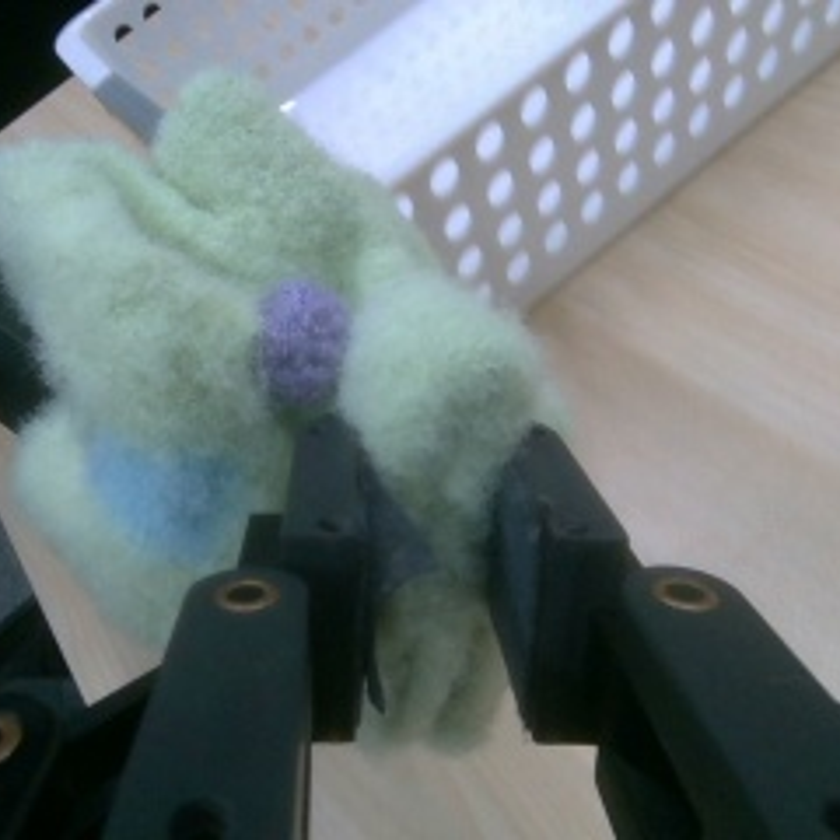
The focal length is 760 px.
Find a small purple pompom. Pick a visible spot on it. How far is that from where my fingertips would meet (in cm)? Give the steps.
Where the fingertips would meet: at (408, 464), depth ≈ 11.2 cm
Small purple pompom: at (306, 316), depth ≈ 9.0 cm
Ahead = object depth − fingertip depth = 9.0 − 11.2 = -2.2 cm
Right of the fingertips ≈ -1.4 cm
Down from the fingertips ≈ -1.9 cm
Total distance = √(ahead² + right² + down²) = √((-2.2)² + (-1.4)² + (-1.9)²) = 3.2 cm
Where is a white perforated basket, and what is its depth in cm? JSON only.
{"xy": [533, 113], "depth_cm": 18.9}
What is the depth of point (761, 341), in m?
0.210
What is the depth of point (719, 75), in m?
0.224
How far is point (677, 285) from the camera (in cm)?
23.0
